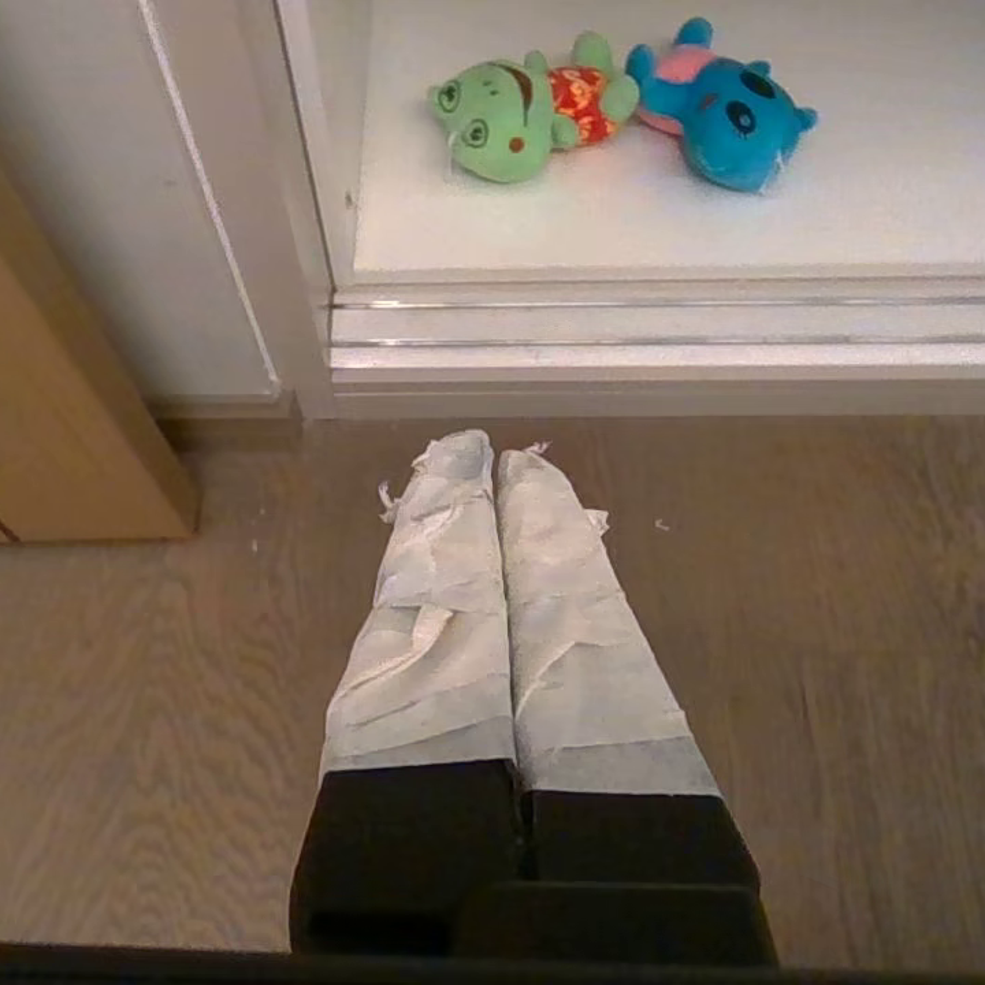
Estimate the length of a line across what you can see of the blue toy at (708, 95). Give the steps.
Real size ≈ 15.0 cm
Edge pixels: (665, 54), (781, 165)
Apparent size = √((781 - 665)² + (165 - 54)²) = 161 px
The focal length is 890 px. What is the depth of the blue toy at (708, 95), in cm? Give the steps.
Distance from the camera = focal length × real size / apparent size = 890 × 15.0 / 161 = 82.9 cm
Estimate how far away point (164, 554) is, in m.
0.801
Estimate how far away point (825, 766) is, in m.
0.685
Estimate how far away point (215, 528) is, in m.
0.809
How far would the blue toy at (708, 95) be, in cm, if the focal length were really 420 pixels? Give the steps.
Distance from the camera = focal length × real size / apparent size = 420 × 15.0 / 161 = 39.1 cm
